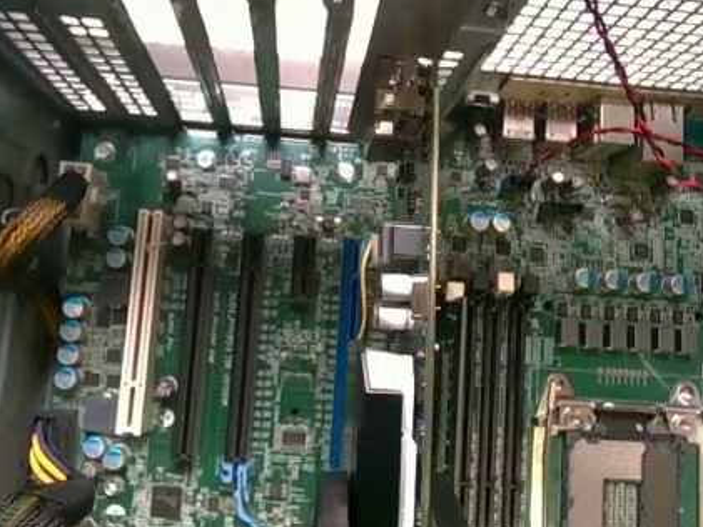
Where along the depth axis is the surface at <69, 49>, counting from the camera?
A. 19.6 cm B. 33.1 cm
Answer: A
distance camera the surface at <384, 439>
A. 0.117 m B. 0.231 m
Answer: A
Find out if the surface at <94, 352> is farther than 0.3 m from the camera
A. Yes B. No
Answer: B
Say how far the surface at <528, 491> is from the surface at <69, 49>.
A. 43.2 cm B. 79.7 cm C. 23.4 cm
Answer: C
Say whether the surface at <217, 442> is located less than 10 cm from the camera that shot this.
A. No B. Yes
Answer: A
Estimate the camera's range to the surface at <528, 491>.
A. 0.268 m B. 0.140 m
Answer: A
